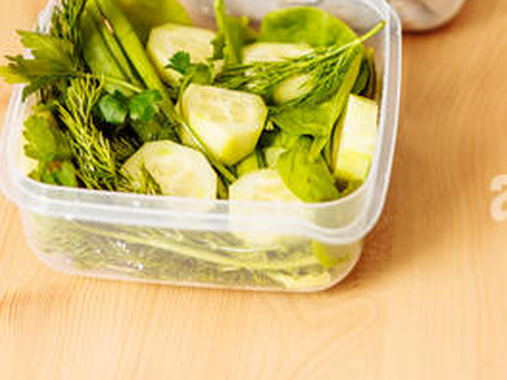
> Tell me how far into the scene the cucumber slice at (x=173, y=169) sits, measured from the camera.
About 62.9 cm from the camera.
